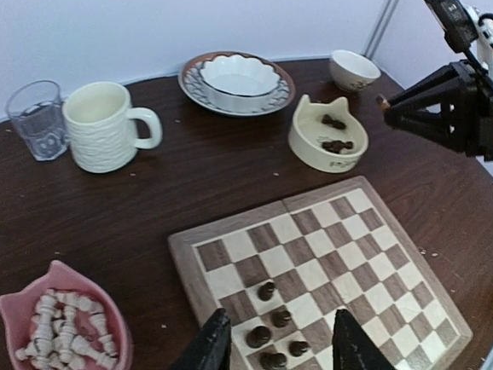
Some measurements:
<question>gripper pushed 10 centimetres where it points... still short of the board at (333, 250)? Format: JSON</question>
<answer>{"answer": true}</answer>
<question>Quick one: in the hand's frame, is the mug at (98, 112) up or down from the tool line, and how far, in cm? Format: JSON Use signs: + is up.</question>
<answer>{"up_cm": 2.4}</answer>
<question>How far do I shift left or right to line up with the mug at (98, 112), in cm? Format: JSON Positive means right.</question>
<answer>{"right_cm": -25.9}</answer>
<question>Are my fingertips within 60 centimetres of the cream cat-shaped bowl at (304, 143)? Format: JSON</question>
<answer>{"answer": true}</answer>
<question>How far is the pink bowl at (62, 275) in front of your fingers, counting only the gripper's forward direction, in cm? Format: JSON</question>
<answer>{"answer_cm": 8.2}</answer>
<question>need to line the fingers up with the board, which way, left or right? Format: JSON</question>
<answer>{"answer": "right"}</answer>
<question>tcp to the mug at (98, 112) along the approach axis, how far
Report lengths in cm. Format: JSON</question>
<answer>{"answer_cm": 28.3}</answer>
